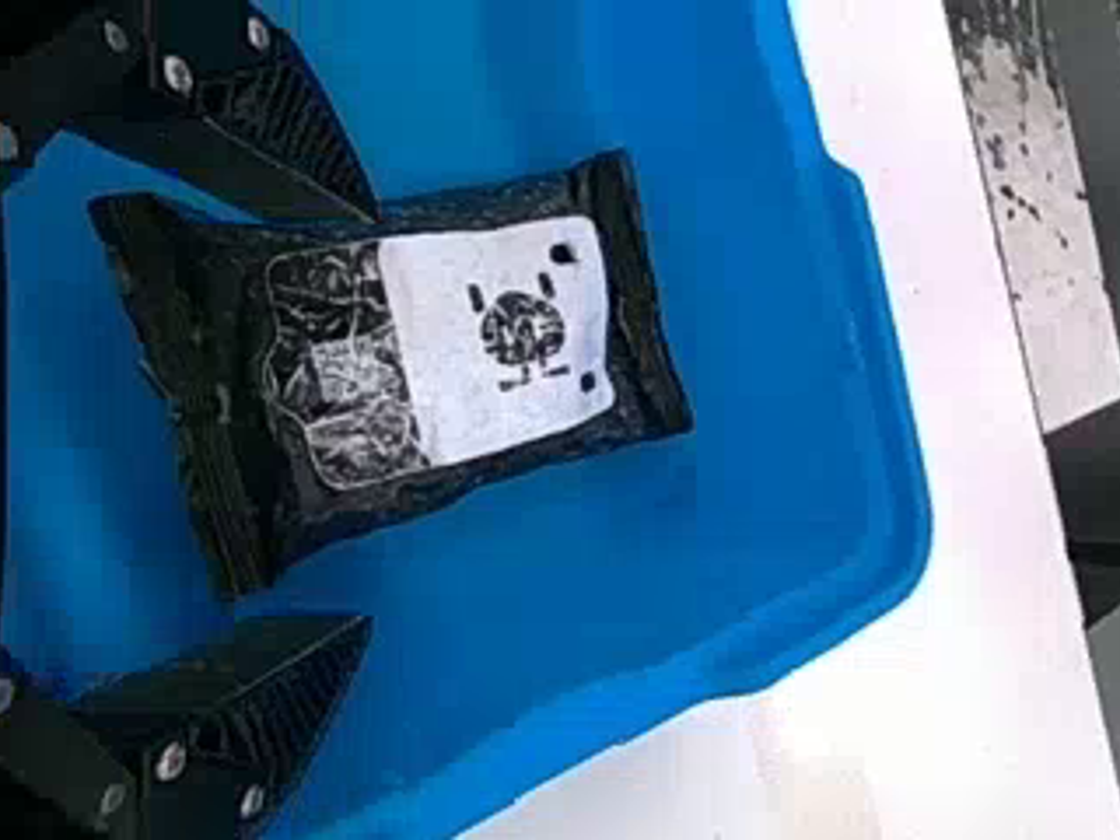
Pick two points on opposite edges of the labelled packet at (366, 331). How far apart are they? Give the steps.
Actual size ≈ 13.1 cm
Opposite edges: (167, 398), (642, 240)
Size in the image = √((642 - 167)² + (398 - 240)²) = 501 px
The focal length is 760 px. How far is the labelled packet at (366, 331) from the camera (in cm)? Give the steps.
Depth = focal length · actual size / size in the image = 760 · 13.1 / 501 = 19.9 cm
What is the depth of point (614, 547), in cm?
23.8
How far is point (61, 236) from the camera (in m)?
0.17
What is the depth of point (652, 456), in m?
0.25
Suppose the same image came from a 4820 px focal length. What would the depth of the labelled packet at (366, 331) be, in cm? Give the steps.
Depth = focal length · actual size / size in the image = 4820 · 13.1 / 501 = 126.0 cm
